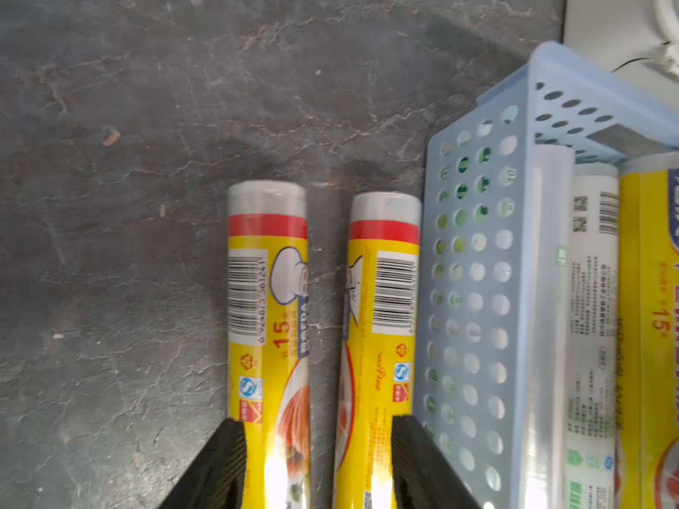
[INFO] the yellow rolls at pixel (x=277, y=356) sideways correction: left 1.6 centimetres
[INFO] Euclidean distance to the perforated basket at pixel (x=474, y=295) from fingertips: 11.4 centimetres
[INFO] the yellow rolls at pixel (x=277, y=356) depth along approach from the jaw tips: 4.8 centimetres
